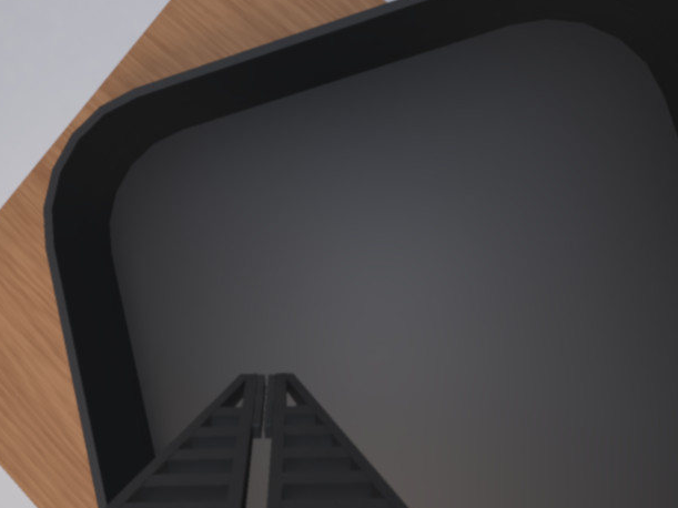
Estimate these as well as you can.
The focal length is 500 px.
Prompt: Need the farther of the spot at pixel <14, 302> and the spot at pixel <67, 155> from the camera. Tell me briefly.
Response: Looks like the spot at pixel <14, 302>.

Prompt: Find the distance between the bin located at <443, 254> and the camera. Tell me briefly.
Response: About 243 mm.

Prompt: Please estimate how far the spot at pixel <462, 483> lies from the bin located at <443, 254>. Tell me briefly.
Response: It's about 107 mm.

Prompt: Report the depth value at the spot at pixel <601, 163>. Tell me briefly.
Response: The depth is 240 mm.

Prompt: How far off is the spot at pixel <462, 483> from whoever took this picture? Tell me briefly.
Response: Around 236 mm.

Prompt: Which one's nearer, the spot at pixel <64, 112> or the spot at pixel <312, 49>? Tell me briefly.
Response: I'd say the spot at pixel <312, 49>.

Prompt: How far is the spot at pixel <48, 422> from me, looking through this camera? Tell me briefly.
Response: Maybe 258 mm.

